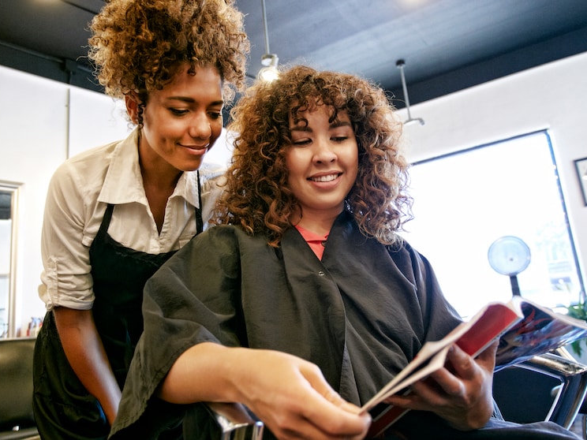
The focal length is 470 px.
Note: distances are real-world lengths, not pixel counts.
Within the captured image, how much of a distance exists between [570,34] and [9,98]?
489 cm

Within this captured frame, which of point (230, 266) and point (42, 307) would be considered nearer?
point (230, 266)

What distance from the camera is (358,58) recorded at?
455 cm

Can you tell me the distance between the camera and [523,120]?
4.57 m

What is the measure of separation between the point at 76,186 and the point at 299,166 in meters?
0.61

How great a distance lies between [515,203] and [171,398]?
14.8 ft

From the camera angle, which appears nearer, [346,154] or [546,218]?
[346,154]

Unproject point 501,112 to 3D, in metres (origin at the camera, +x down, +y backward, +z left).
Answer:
(-1.08, -4.71, -2.08)

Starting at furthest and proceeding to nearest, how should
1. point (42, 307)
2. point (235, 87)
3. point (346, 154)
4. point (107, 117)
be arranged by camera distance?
point (107, 117) → point (42, 307) → point (235, 87) → point (346, 154)

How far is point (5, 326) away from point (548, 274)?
4.49m

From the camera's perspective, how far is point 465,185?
4908 millimetres

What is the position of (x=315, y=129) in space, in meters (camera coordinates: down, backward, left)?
(-0.22, -1.17, -0.06)

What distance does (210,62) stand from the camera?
1.22m

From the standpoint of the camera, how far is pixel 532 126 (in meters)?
4.52

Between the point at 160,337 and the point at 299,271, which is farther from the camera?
the point at 299,271

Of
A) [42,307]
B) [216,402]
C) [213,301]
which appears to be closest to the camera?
[216,402]

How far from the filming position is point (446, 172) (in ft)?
16.6

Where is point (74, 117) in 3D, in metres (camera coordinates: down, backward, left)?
(-0.83, -3.82, 1.79)

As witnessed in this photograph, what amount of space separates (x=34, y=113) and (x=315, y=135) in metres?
3.25

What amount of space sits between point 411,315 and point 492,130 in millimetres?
4243

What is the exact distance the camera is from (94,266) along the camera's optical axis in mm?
1268

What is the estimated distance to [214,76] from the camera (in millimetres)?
1229

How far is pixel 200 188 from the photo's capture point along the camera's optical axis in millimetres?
1373
